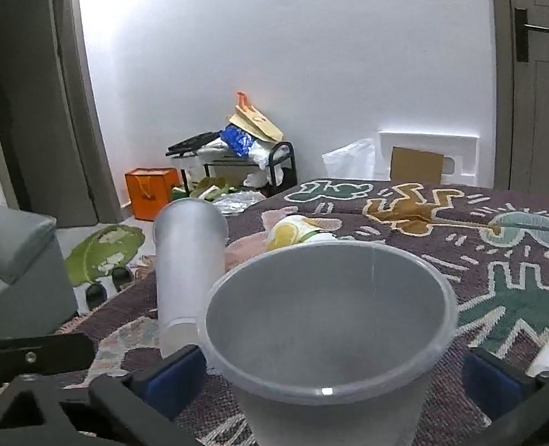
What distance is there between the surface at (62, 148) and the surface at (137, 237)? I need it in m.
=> About 0.94 metres.
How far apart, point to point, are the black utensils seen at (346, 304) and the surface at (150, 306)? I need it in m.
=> No black utensils in view, so I can't say.
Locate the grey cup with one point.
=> (328, 323)
